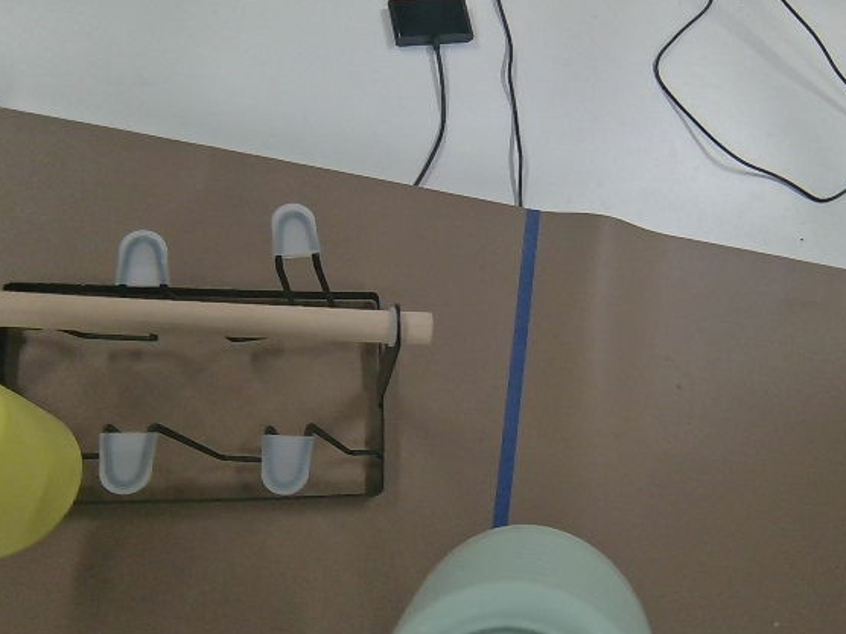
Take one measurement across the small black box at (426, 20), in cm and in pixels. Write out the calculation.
Physical span ~ 7.2 cm
Edges: (392, 22), (468, 18)
Span in the image = sqrt((468 - 392)**2 + (22 - 18)**2) = 76 px
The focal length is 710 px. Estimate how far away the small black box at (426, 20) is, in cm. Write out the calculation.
Distance = focal length * physical span / span in the image = 710 * 7.2 / 76 = 67.3 cm
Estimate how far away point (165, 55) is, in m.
0.61
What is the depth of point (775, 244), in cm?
67.4
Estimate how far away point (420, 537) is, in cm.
44.9
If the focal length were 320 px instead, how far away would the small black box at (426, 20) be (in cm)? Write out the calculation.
Distance = focal length * physical span / span in the image = 320 * 7.2 / 76 = 30.3 cm
